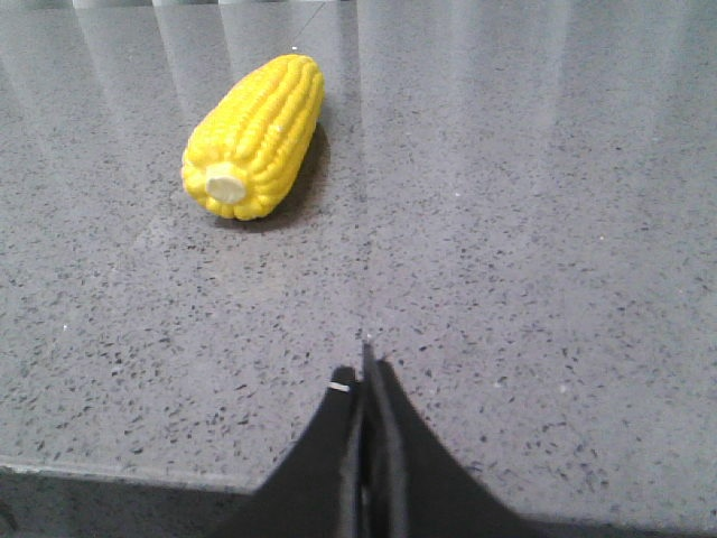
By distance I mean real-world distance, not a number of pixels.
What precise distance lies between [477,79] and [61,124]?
0.30 metres

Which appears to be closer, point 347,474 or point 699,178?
point 347,474

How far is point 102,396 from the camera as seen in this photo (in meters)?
0.18

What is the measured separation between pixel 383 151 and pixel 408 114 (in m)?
0.06

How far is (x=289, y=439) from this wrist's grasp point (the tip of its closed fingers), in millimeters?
56

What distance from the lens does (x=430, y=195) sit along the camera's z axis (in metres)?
0.28

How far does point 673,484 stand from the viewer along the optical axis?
145 millimetres

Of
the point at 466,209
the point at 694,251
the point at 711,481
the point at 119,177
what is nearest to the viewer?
the point at 711,481

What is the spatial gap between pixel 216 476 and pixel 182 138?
0.823 ft

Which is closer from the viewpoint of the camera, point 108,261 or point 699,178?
point 108,261

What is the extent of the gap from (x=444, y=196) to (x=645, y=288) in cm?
10.1

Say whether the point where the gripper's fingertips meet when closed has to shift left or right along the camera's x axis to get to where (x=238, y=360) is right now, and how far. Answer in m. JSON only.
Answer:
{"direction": "left", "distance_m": 0.043}

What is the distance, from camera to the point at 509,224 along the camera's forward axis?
0.25 metres

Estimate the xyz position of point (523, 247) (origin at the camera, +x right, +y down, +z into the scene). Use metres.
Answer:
(0.072, -0.004, 0.235)

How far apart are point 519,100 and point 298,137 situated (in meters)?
0.18

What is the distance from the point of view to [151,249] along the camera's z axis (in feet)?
0.82

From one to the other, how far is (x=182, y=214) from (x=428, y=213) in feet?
0.40

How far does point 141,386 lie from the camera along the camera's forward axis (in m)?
0.18

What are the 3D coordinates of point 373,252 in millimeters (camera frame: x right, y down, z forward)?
(8, -1, 238)

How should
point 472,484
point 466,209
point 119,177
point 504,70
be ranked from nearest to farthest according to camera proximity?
1. point 472,484
2. point 466,209
3. point 119,177
4. point 504,70

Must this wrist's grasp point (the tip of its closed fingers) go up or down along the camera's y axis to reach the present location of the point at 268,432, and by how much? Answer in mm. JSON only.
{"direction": "down", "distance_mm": 21}

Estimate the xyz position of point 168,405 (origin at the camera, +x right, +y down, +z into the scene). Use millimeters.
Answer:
(-59, 47, 176)

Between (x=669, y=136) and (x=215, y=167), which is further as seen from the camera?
(x=669, y=136)

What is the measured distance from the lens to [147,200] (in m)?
0.29

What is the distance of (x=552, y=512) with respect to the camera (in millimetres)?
141

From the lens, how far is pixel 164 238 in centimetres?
25.6

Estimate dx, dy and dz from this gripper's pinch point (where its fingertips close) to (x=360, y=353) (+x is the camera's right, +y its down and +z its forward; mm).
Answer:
(-1, 2, 73)
